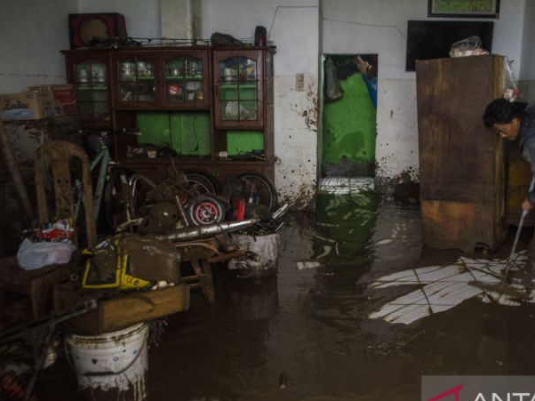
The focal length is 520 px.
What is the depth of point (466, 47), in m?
4.93
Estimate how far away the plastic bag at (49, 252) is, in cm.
313.3
